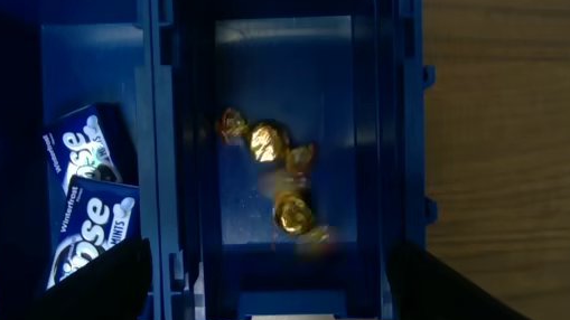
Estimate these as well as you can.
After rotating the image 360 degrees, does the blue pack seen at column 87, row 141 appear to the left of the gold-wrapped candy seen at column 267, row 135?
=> yes
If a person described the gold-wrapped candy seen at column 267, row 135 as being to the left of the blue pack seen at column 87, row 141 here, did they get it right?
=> no
